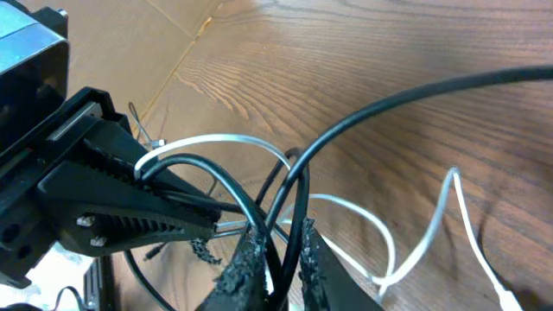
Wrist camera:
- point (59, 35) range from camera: 10.3 cm
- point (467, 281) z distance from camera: 18.5 cm
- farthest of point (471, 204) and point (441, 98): Point (441, 98)
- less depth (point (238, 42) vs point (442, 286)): Point (442, 286)
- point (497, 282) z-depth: 17.5 cm
